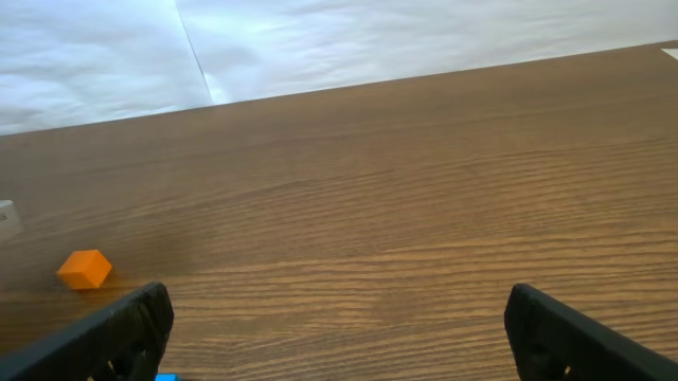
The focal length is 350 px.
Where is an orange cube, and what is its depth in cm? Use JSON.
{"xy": [84, 267], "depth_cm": 31.8}
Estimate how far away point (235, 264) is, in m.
0.330
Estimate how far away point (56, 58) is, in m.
0.576
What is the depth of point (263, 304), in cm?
29.1
